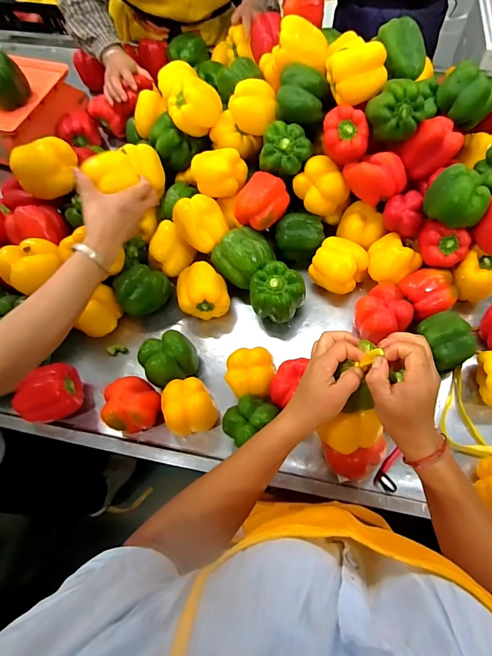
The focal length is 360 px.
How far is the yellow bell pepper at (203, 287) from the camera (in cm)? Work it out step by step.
Opposite edges: (203, 260), (203, 320)
Real span: about 11.1 cm
Span in pixels = 320 - 260 = 60 px
Distance = focal length * real span / span in pixels = 360 * 11.1 / 60 = 66.6 cm
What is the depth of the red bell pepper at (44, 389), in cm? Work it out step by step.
Opposite edges: (12, 398), (84, 398)
Real span: about 12.1 cm
Span in pixels = 84 - 12 = 72 px
Distance = focal length * real span / span in pixels = 360 * 12.1 / 72 = 60.5 cm
